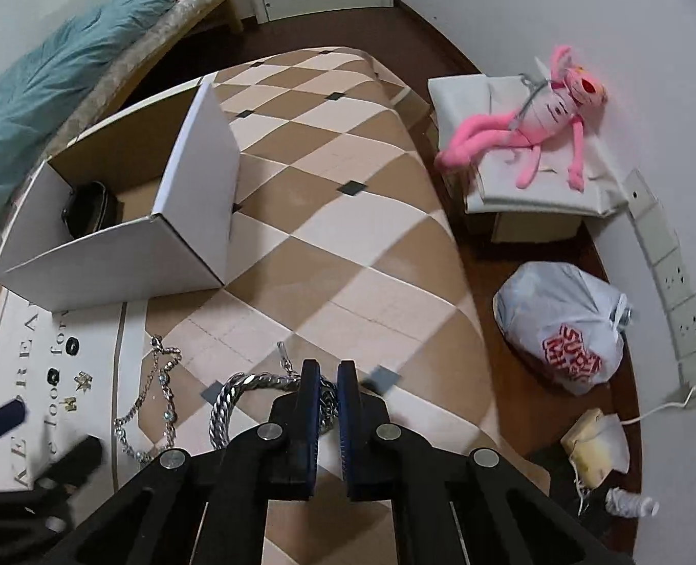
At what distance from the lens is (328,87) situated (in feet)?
0.832

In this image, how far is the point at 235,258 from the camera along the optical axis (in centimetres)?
17.7

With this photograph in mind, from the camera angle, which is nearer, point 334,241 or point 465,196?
point 334,241

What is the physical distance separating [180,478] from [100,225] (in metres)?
0.217

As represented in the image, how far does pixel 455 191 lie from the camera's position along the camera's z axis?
0.581 meters

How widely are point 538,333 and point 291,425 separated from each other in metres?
0.502

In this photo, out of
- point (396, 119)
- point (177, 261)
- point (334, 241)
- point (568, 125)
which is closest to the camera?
point (177, 261)

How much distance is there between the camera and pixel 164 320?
16.2 cm

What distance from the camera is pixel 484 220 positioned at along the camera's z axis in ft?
1.982

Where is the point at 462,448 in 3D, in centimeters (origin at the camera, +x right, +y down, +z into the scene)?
(5.0, 7.1, 11.6)

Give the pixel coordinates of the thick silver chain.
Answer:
(225,406)

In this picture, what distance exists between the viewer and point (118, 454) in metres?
0.127

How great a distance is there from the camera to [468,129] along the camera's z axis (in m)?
0.531

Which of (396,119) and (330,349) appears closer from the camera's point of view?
(330,349)

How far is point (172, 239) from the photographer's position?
0.396 ft

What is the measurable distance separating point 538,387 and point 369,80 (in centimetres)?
59.2

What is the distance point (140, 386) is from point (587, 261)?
799 millimetres

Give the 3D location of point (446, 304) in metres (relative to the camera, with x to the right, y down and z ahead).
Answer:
(0.048, 0.011, 0.149)
